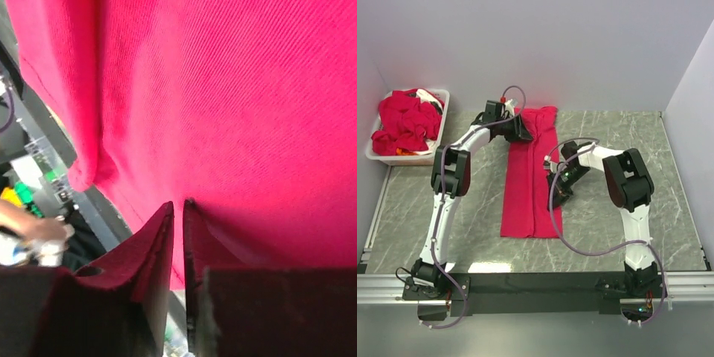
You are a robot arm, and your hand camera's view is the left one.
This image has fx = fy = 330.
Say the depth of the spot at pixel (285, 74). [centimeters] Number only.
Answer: 7.3
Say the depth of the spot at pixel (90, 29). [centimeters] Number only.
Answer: 13.2
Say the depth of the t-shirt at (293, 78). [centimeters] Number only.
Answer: 7.2
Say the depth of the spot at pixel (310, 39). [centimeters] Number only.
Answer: 6.4
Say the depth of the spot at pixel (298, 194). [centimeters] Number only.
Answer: 9.1
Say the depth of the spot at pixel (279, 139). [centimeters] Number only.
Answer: 8.5
